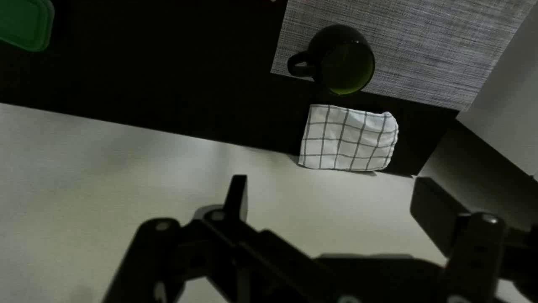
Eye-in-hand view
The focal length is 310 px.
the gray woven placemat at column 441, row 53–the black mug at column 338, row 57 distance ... 10.1 inches.
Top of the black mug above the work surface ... 4.1 inches.
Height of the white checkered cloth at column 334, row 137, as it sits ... 1.5 inches.
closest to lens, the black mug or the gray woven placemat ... The black mug.
